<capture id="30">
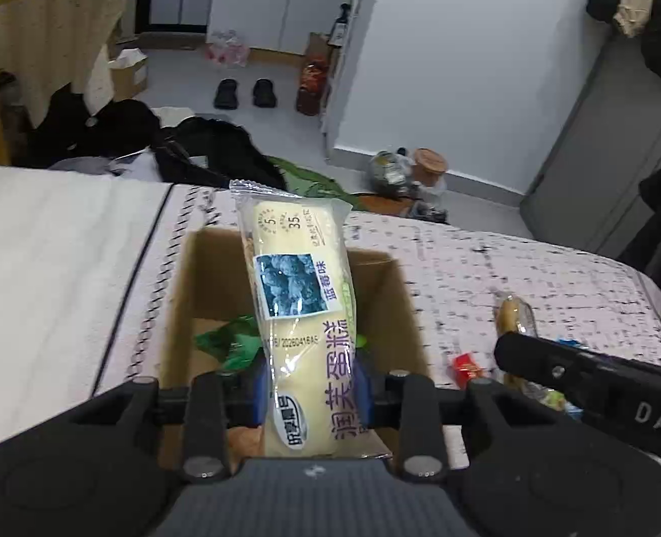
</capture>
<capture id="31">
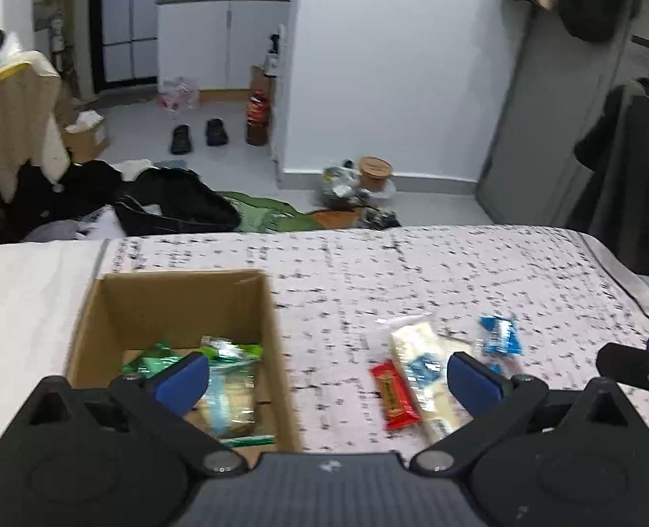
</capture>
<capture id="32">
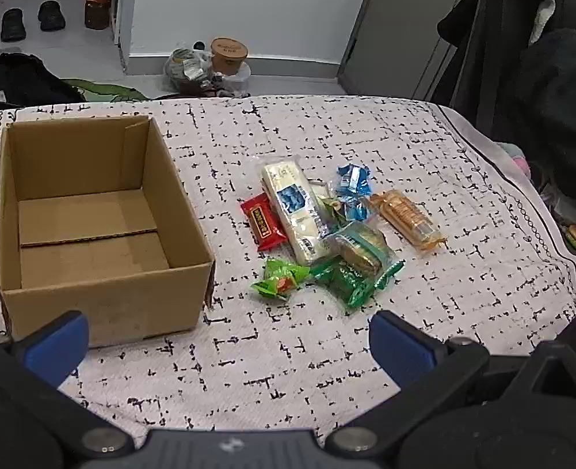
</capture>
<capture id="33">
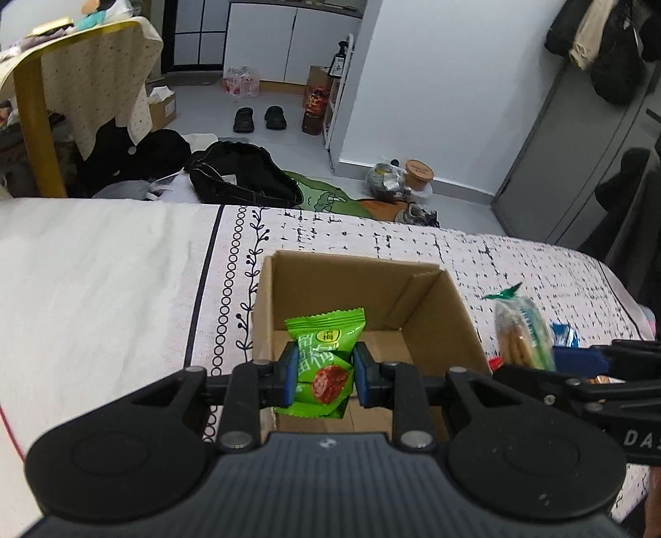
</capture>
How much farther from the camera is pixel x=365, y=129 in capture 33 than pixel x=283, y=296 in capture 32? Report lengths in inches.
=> 32.5 inches.
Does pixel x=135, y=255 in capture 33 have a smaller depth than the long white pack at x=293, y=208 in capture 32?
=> Yes.
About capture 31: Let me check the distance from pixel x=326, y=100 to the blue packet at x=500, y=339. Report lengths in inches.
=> 45.6 inches.
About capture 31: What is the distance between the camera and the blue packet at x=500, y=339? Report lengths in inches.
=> 14.3 inches.
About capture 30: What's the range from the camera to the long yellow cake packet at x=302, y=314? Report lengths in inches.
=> 5.6 inches.
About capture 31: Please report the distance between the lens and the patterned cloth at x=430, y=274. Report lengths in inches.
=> 18.4 inches.
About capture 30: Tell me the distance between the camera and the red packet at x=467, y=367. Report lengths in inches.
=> 12.8 inches.
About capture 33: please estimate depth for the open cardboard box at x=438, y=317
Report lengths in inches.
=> 10.3 inches.
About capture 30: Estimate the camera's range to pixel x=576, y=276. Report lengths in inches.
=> 19.0 inches.
